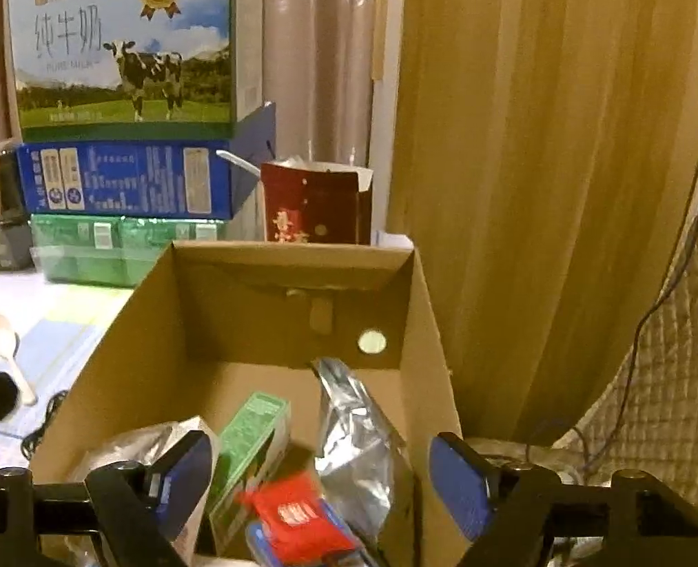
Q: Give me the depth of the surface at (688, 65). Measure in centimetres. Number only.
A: 59.7
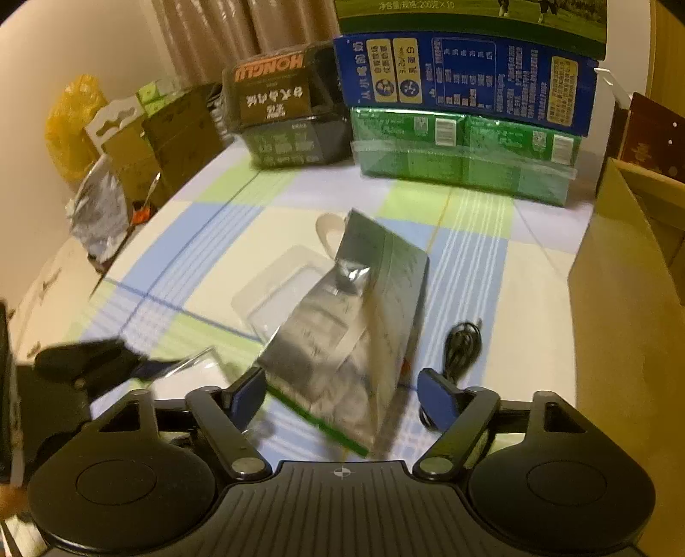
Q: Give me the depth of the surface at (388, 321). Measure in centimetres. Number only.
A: 20.4
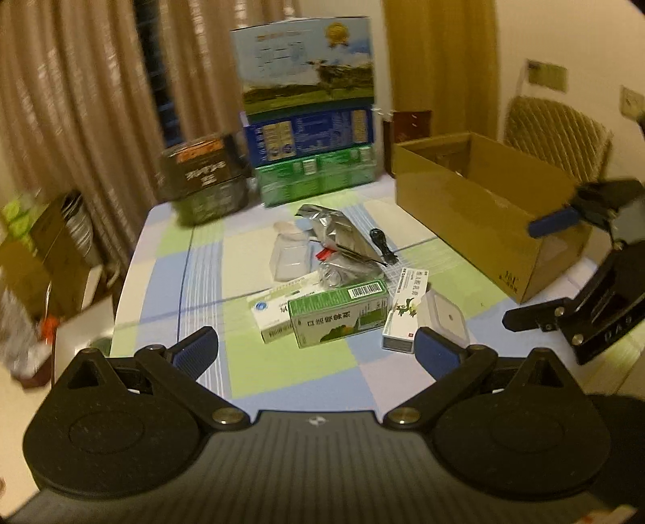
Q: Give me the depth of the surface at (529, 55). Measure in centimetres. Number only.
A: 62.6
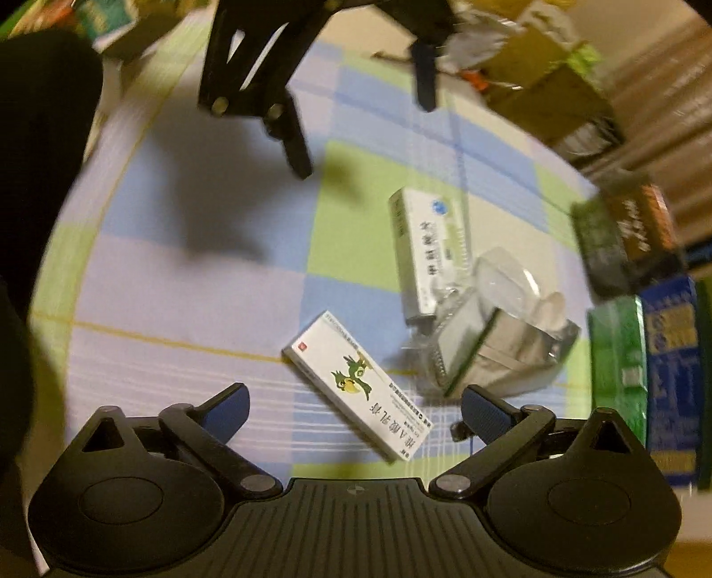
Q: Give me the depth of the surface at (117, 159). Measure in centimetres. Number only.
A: 20.7
